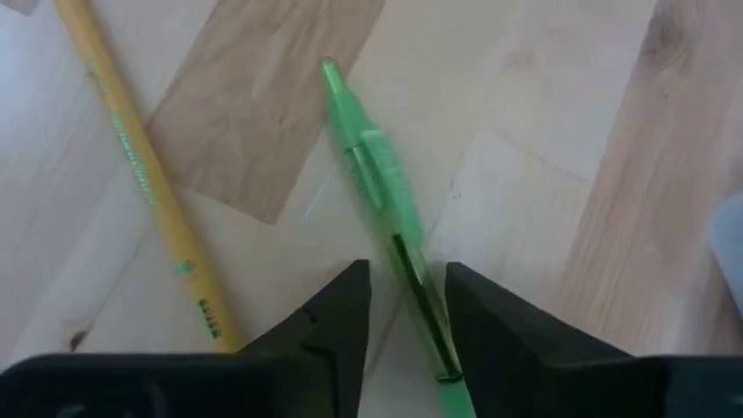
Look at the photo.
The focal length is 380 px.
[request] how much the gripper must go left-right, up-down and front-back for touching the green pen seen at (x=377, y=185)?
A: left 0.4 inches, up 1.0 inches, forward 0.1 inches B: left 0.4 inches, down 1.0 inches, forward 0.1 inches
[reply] A
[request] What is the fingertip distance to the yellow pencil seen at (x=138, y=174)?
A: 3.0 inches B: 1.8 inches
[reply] A
